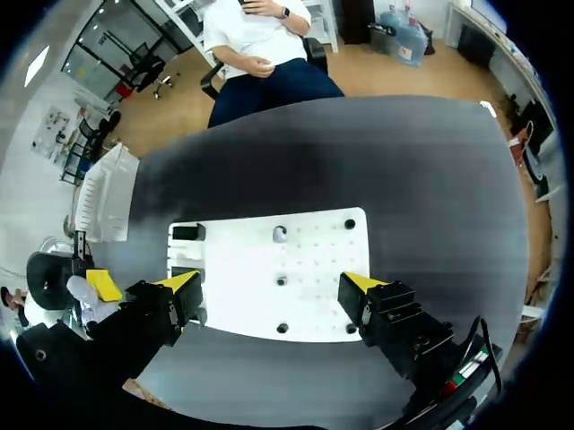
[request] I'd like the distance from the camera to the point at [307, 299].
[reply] 19.9cm.
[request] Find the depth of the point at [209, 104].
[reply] 151.7cm.
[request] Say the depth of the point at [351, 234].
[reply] 20.2cm.
